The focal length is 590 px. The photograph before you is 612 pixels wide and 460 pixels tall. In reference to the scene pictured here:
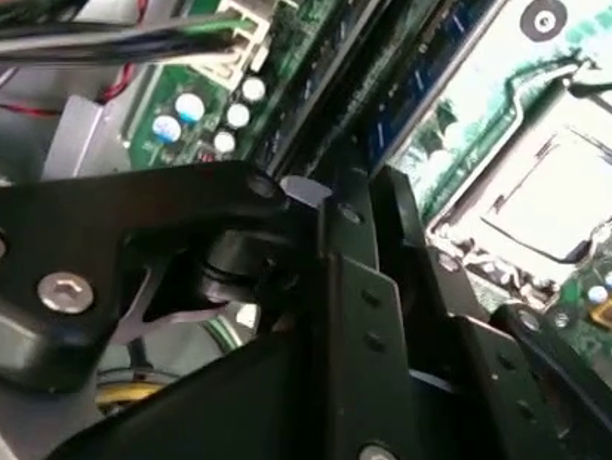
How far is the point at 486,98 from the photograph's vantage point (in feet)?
0.525

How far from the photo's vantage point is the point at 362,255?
0.370ft

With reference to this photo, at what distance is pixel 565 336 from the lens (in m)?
0.208

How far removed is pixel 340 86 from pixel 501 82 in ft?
0.144

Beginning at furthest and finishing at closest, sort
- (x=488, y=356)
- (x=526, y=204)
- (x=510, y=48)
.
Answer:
1. (x=526, y=204)
2. (x=510, y=48)
3. (x=488, y=356)

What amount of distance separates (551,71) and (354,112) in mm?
54

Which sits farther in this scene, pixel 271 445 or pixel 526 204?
pixel 526 204

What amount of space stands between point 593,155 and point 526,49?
0.121 feet

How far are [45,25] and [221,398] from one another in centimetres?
7.6

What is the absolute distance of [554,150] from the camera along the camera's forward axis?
16.3 cm

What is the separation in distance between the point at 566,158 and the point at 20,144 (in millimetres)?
169

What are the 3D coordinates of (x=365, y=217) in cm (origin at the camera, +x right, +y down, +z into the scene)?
(1.3, -0.3, 12.9)

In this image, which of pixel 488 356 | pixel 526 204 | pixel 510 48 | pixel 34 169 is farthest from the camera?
pixel 34 169

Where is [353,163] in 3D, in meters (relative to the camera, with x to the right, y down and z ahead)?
(0.012, -0.017, 0.152)

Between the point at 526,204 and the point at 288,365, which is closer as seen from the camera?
the point at 288,365

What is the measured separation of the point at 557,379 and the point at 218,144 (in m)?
0.102

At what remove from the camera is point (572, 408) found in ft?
0.346

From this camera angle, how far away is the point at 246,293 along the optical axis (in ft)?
0.372

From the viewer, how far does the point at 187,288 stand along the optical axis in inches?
4.38

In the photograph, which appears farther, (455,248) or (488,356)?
(455,248)

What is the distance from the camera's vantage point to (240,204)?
10.8cm

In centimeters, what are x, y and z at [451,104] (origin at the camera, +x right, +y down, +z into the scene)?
(4.0, -3.5, 16.1)

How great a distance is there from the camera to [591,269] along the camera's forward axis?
7.38 inches
